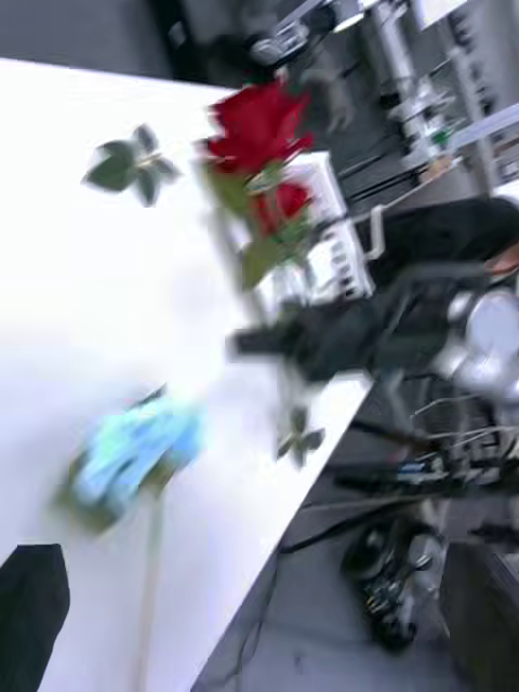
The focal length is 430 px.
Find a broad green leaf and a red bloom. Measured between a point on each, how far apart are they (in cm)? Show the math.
Broad green leaf: at (112, 174), depth: about 54.9 cm
Red bloom: at (289, 198), depth: about 74.5 cm
Gap across the image: about 24.7 cm
Depth gap = 74.5 - 54.9 = 19.6 cm
Distance = sqrt(gap across the image^2 + depth gap^2) = sqrt(24.7^2 + 19.6^2) = 31.5 cm
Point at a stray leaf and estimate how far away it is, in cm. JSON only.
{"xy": [148, 141], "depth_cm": 61.3}
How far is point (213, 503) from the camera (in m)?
0.575
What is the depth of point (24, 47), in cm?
145.6
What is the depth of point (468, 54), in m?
4.514
